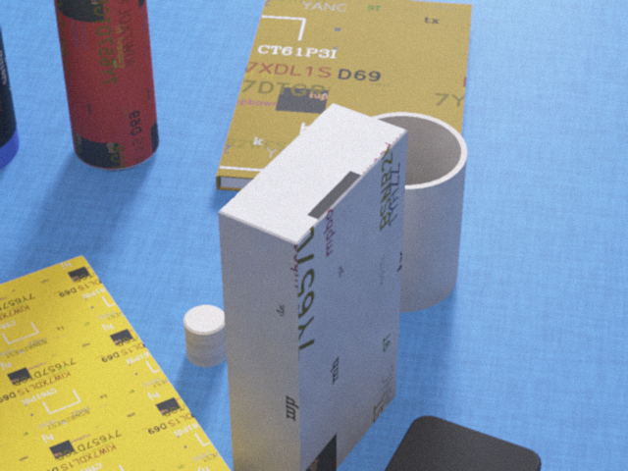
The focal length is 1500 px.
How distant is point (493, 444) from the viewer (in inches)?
29.19

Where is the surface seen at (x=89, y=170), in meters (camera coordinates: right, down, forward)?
(-0.137, -0.040, 0.922)

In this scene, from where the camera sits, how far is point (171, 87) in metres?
0.99

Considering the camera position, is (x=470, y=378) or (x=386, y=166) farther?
(x=470, y=378)

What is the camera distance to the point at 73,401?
0.76 meters

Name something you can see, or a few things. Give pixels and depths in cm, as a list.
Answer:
- book (343, 71): 98.3 cm

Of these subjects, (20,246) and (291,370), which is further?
(20,246)

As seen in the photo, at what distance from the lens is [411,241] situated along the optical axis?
792 millimetres

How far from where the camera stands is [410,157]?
0.83m

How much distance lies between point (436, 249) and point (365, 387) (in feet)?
0.34

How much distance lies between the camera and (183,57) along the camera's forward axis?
1015 millimetres

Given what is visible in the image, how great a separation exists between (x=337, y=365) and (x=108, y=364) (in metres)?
0.14

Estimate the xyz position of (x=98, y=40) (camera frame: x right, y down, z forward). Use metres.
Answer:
(-0.122, -0.111, 0.854)

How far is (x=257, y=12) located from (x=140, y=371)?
36.9cm

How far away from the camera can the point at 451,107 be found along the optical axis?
95.1cm

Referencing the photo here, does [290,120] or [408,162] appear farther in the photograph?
[290,120]

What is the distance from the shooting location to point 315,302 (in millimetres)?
644

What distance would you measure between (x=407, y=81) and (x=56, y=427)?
13.98 inches
